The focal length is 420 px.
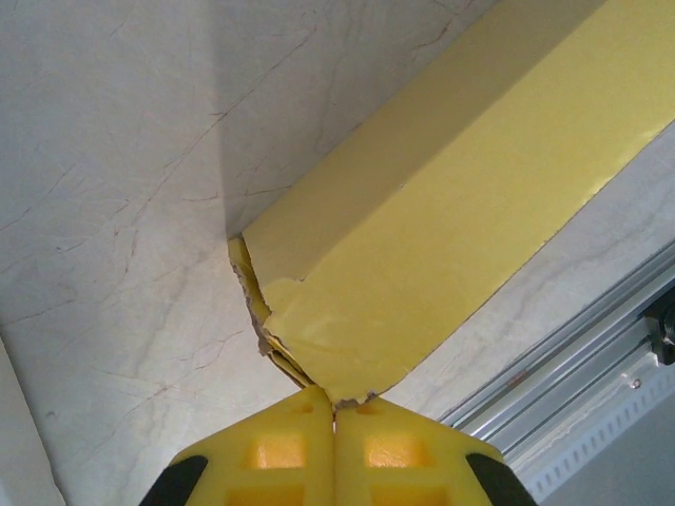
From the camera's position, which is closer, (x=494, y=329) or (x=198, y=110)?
(x=198, y=110)

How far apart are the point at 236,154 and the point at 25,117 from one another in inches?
3.43

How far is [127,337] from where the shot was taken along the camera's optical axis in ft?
0.688

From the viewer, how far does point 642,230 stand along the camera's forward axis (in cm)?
32.5

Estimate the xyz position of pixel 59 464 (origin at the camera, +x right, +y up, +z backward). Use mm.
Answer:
(-143, -111, -216)

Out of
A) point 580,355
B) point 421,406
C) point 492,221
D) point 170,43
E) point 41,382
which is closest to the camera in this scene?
point 492,221

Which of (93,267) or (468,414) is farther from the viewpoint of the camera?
(468,414)

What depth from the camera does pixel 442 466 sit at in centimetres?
6.0

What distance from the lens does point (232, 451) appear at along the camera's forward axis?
0.214ft

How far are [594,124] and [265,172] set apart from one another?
14.8 cm

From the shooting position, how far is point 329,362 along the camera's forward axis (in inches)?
3.62

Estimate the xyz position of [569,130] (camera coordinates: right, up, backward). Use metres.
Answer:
(0.058, 0.030, -0.100)

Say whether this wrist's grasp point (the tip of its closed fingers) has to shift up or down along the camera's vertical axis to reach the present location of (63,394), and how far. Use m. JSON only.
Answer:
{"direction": "down", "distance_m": 0.036}

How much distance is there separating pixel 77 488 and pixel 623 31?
30.5 centimetres

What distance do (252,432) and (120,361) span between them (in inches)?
6.76

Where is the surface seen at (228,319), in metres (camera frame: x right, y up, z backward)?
(-0.056, -0.036, -0.226)

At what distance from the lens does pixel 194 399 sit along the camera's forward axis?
232 mm

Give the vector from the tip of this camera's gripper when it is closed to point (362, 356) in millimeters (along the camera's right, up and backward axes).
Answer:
(6, 12, 1)

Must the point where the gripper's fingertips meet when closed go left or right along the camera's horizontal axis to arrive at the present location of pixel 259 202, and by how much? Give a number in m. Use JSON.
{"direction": "left", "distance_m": 0.038}

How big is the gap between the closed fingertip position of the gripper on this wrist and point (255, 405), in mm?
171

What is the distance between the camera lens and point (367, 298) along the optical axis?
95 millimetres

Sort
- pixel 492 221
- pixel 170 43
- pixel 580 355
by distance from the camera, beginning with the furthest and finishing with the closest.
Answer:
pixel 580 355 → pixel 170 43 → pixel 492 221

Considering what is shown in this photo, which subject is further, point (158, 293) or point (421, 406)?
point (421, 406)

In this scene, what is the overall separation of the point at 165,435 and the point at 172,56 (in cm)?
19.8

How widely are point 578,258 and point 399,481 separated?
30.5cm

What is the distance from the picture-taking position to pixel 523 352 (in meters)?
0.317

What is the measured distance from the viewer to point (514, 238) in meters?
0.097
